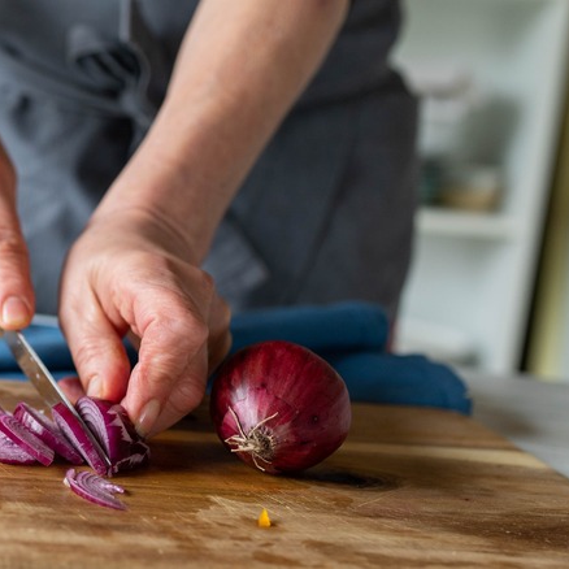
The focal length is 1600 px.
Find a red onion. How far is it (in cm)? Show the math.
Pixel: (279, 407)
Endpoints: (213, 378), (346, 434)
Size in the image = √((346 - 213)² + (434 - 378)²) = 144 px
True size ≈ 7.2 cm
Depth = focal length × true size / size in the image = 1600 × 7.2 / 144 = 80.0 cm
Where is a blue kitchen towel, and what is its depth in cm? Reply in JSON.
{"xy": [296, 326], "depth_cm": 99.9}
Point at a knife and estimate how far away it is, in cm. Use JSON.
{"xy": [16, 342], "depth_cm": 89.7}
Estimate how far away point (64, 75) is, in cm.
118.9
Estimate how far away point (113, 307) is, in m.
0.886
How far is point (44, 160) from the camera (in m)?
1.194
